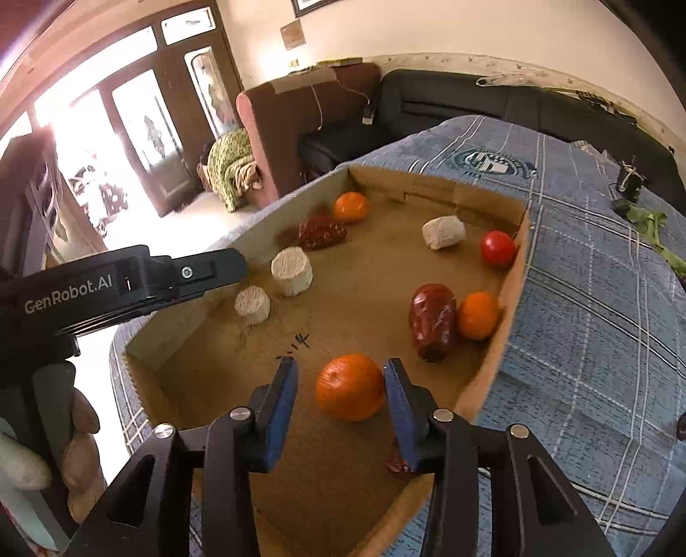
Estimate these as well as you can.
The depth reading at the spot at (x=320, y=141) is 123.0 cm.
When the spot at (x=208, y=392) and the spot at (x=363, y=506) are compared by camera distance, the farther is the spot at (x=208, y=392).
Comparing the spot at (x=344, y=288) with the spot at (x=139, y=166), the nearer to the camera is the spot at (x=344, y=288).
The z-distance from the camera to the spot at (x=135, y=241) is 234.1 cm.
